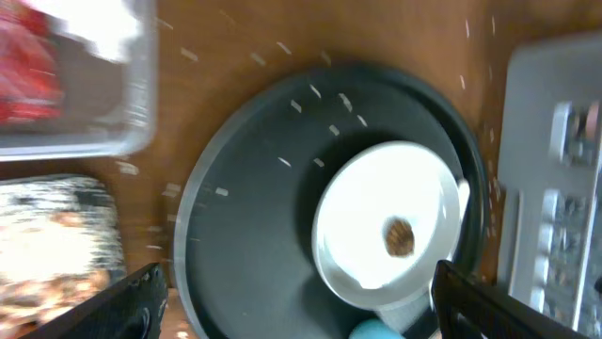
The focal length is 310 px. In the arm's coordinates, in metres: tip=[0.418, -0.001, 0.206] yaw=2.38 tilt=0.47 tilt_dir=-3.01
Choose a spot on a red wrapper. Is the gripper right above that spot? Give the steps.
Red wrapper: at (27, 80)
Spot straight below the gripper: (235, 184)
Error right in the picture ≈ -0.154 m
Error up in the picture ≈ 0.085 m
Picture right, in the arm's axes = (cos(yaw), sin(yaw)) = (cos(2.38), sin(2.38)) = (-0.724, 0.690)
Picture up, in the arm's axes = (-sin(yaw), cos(yaw)) = (-0.690, -0.724)
Move = error right × picture right + error up × picture up = -0.154 × (-0.724, 0.690) + 0.085 × (-0.690, -0.724) = (0.053, -0.168) m
New position = tip + move = (0.418, -0.001) + (0.053, -0.168) = (0.471, -0.169) m
Length of the move = √(0.053² + (-0.168)²) = 0.176 m
Lined up (within 0.02 m)? 0.176 ≥ 0.02, so no
